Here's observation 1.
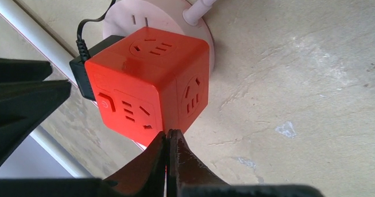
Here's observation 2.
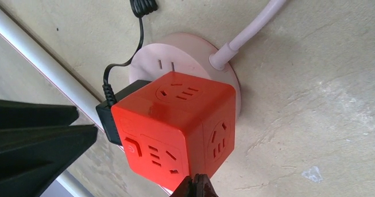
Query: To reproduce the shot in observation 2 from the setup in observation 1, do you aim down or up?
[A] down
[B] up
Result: [B]
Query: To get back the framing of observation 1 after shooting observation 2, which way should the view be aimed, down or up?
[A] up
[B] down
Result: [B]
